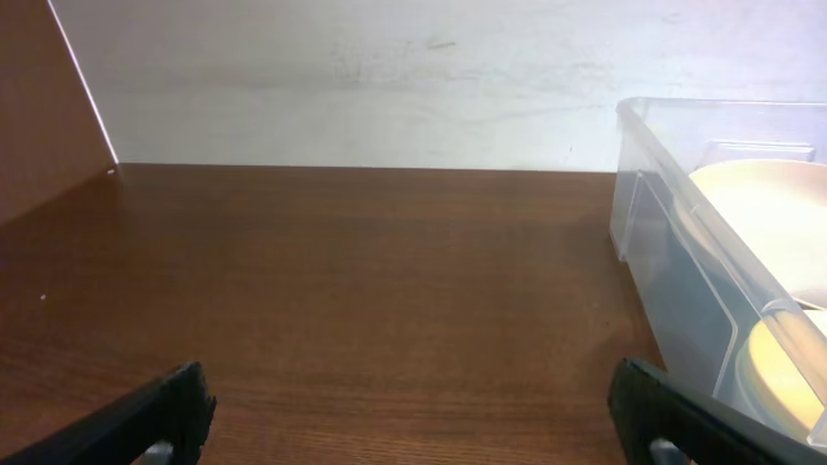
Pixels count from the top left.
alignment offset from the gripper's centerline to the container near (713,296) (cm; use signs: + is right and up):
(16.1, -5.7)
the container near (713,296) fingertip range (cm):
20.6
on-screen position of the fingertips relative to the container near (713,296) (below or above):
below
